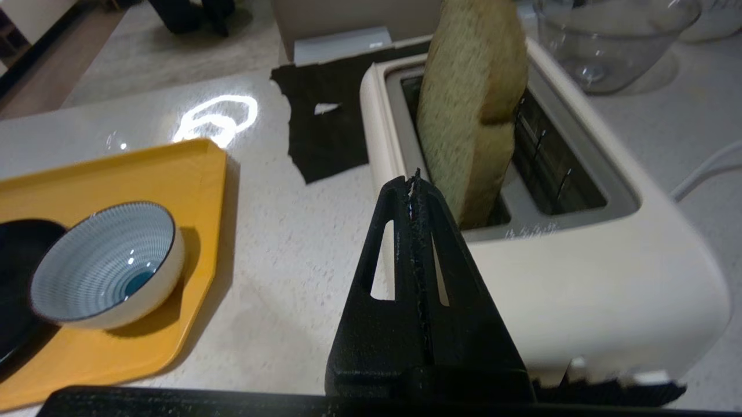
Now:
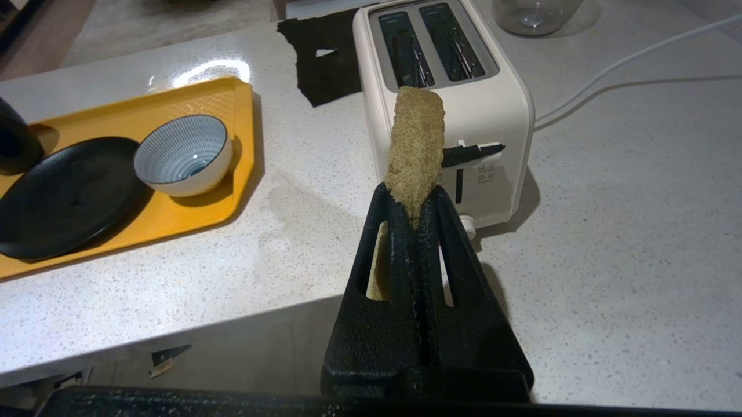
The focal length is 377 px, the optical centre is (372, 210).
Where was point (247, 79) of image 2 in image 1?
[225, 141]
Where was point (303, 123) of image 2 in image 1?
[291, 208]
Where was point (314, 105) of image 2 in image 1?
[308, 181]
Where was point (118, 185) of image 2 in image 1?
[27, 294]
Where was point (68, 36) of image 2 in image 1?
[76, 71]
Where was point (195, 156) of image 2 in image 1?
[135, 258]
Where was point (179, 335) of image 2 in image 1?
out of view
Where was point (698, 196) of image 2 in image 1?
out of view
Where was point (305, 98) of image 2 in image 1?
[296, 171]
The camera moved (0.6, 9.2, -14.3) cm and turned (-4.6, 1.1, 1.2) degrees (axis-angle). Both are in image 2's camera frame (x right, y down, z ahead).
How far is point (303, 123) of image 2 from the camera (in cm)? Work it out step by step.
In image 1: (291, 208)
Lens distortion: small
Corrected for the turn = (291, 208) rotated by (4.6, -1.1, -1.2) degrees = (283, 179)
Disparity in y = 179 - 123 = 56 px
Pixels from centre = 179 - 210 = -31 px
Depth = (focal length * move down - pixels from centre * move ahead) / disparity = (377 * 9.2 - (-31) * (-14.3)) / 56 = (3468.4 - 443.3) / 56 = 3025.1 / 56 = 54.0 cm
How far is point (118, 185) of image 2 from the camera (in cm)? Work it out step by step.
In image 1: (27, 294)
Lens distortion: small
Corrected for the turn = (27, 294) rotated by (4.6, -1.1, -1.2) degrees = (20, 271)
Disparity in x = 20 - 118 = -98 px
Pixels from centre = 20 - 372 = -352 px
Depth = (focal length * move right - pixels from centre * move ahead) / disparity = (377 * 0.6 - (-352) * (-14.3)) / (-98) = (226.2 - 5033.6) / (-98) = -4807.4 / (-98) = 49.1 cm
